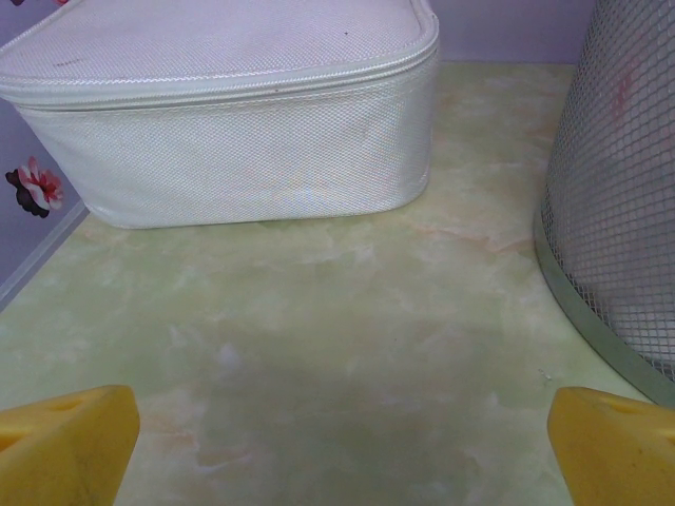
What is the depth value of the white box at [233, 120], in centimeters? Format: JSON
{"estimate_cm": 19.8}
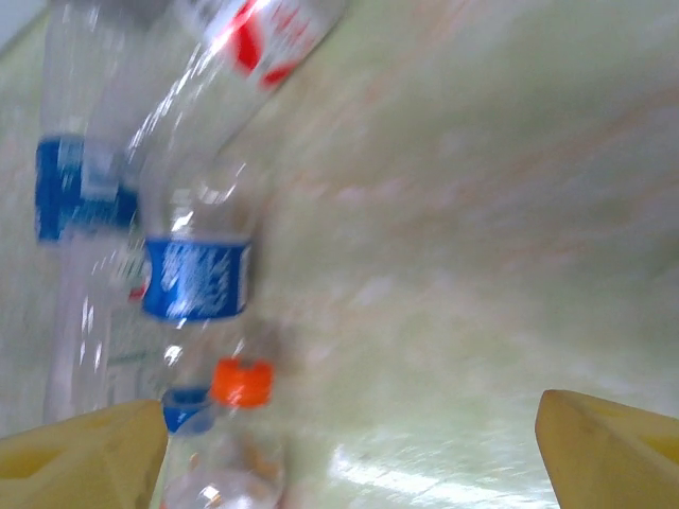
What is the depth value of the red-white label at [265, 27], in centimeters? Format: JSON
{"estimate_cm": 21.0}
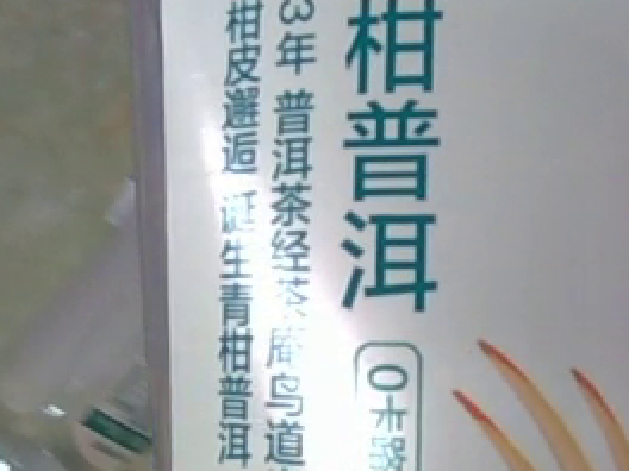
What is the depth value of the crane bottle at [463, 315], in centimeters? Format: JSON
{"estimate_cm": 6.1}
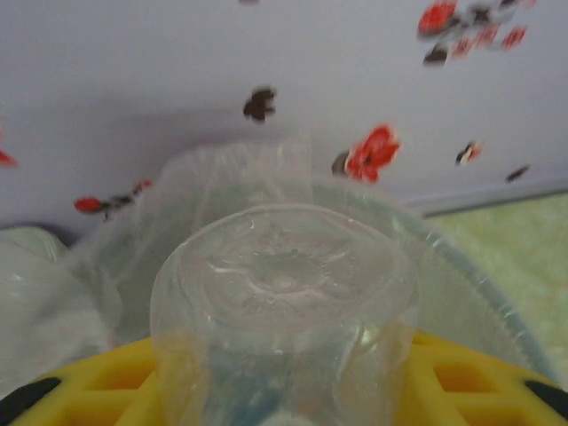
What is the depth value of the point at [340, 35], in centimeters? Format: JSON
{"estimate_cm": 29.4}
